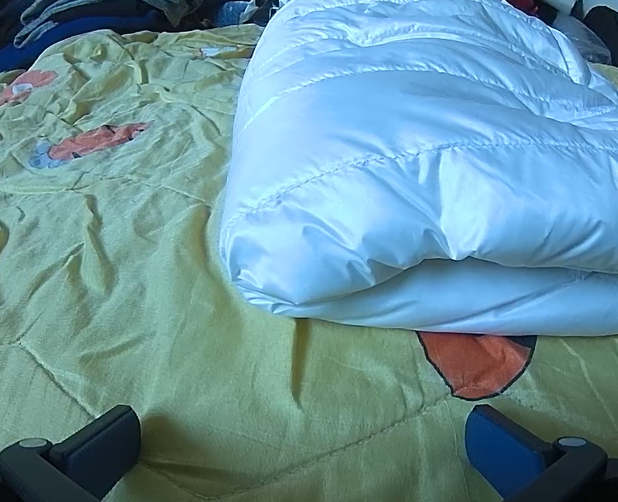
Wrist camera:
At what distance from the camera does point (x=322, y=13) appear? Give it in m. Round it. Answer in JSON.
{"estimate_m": 0.25}

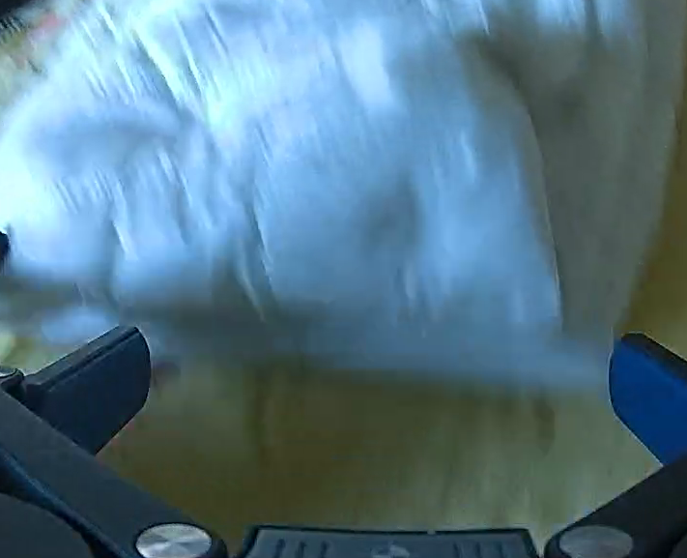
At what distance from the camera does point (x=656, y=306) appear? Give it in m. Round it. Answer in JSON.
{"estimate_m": 0.19}

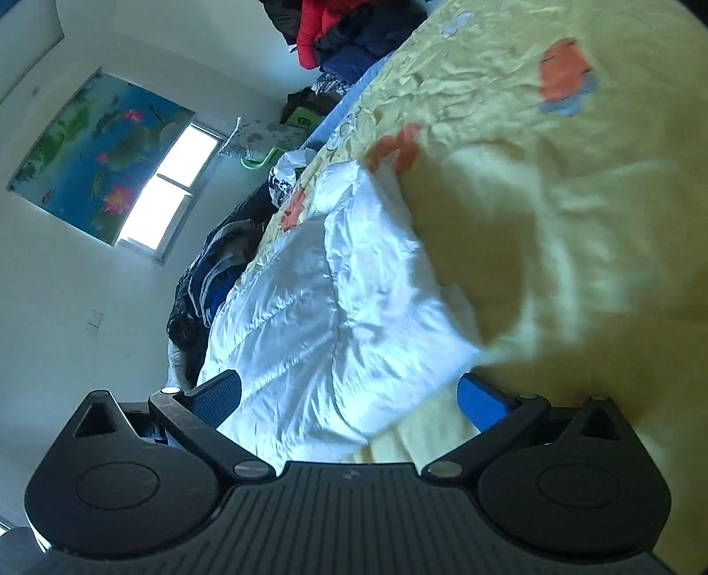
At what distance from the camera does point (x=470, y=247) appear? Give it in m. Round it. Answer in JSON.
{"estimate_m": 0.17}

